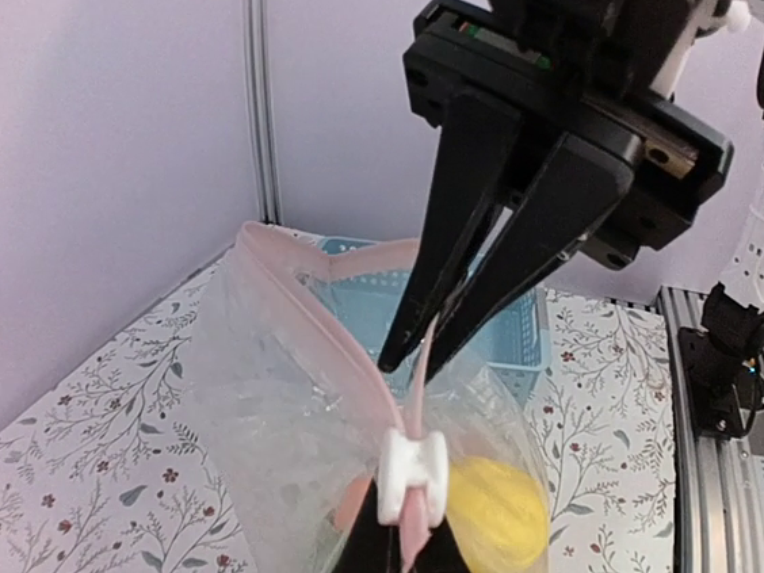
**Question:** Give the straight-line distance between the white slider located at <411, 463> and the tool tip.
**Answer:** Around 1.4cm to the white slider located at <411, 463>.

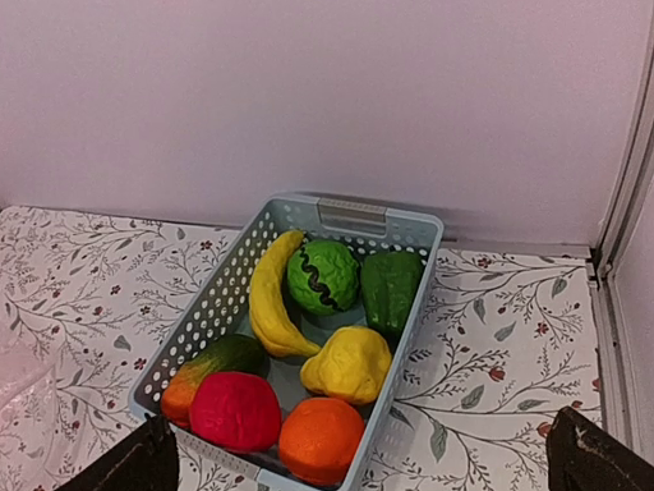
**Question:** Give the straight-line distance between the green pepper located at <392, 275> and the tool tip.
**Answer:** Around 31.8cm to the green pepper located at <392, 275>.

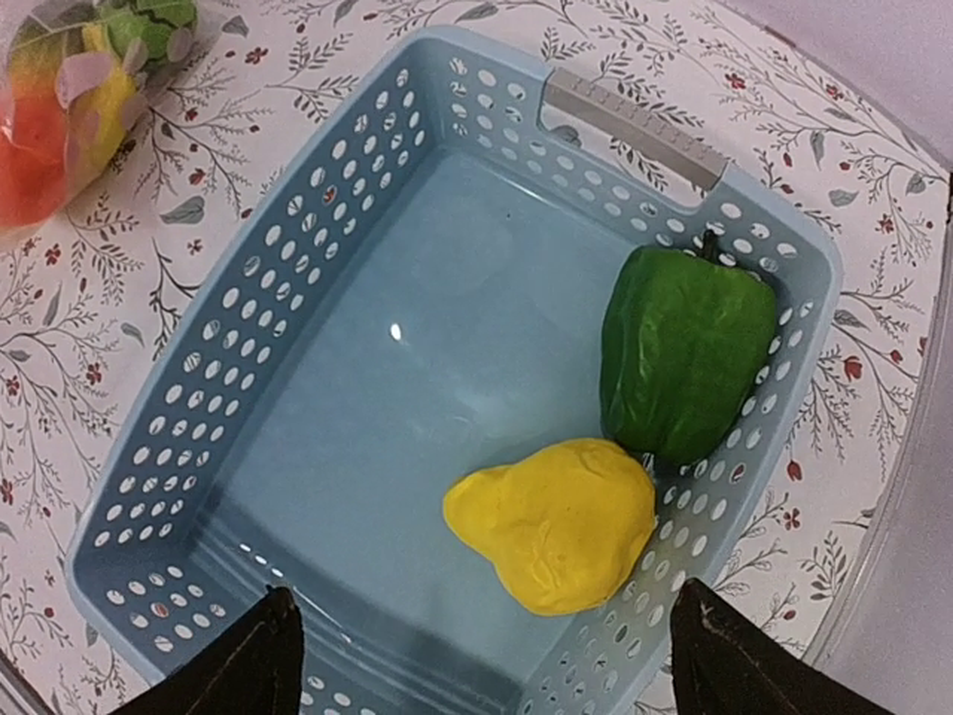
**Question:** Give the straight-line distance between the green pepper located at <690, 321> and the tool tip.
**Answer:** Around 13.3cm to the green pepper located at <690, 321>.

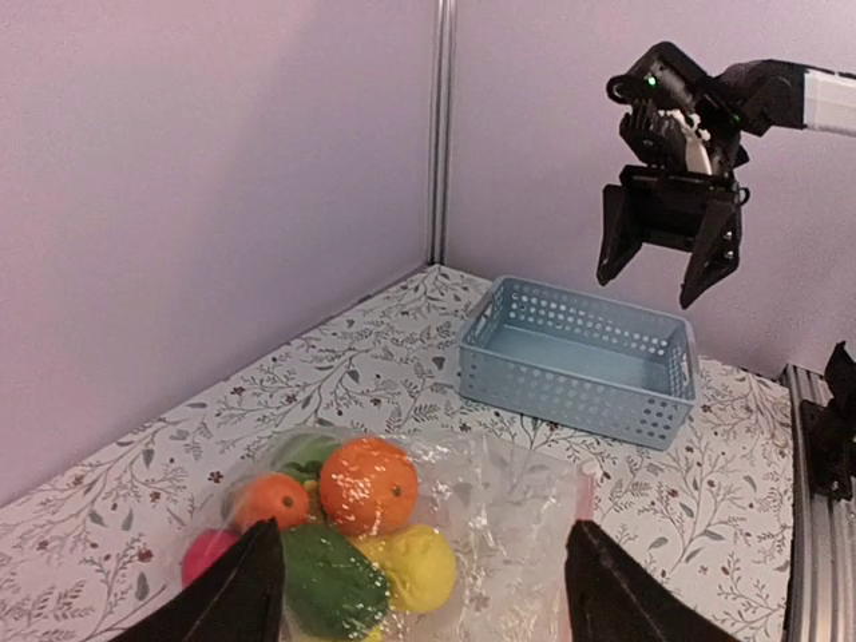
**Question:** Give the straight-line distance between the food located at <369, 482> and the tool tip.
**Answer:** Around 22.8cm to the food located at <369, 482>.

